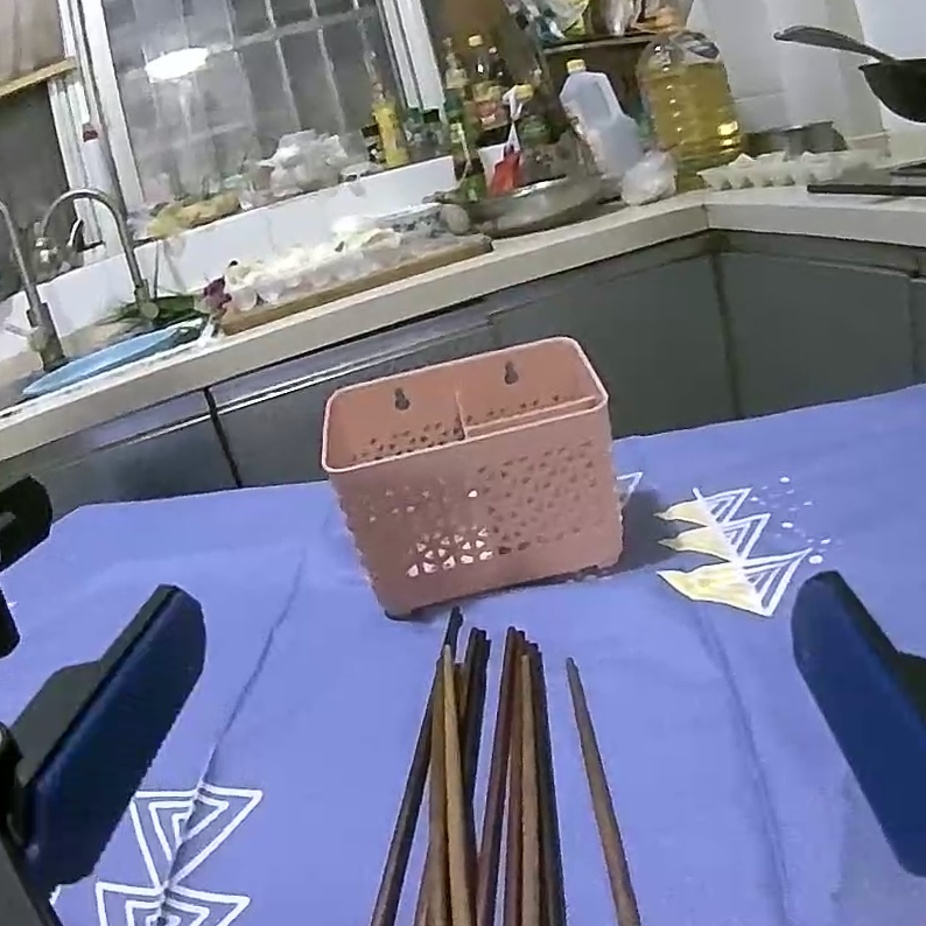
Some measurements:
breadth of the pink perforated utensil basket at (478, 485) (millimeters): 156
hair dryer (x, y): No hair dryer in this image
